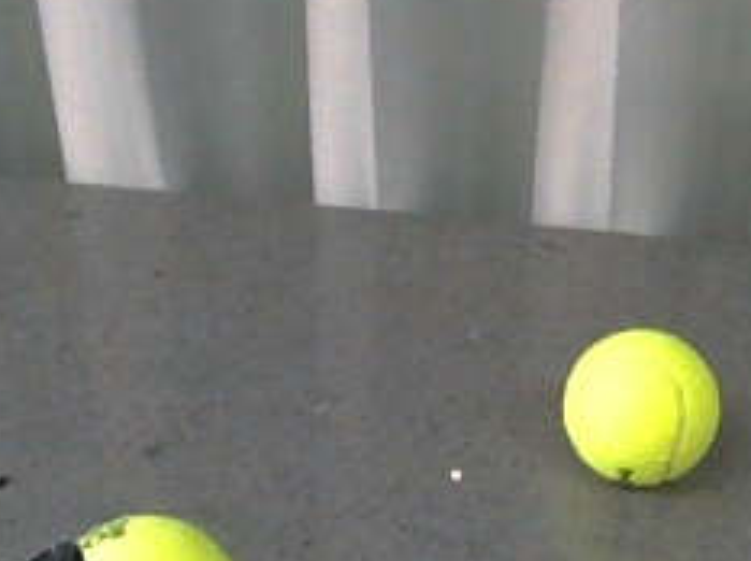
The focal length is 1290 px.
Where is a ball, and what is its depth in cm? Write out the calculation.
Position in the image: (643, 391)
Endpoints: (565, 407), (720, 407)
Apparent size = 720 - 565 = 155 px
Real size ≈ 6.5 cm
Distance from the camera = focal length · real size / apparent size = 1290 · 6.5 / 155 = 54.1 cm
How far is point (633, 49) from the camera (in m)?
0.693
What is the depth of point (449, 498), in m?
0.544
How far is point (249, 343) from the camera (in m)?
0.642
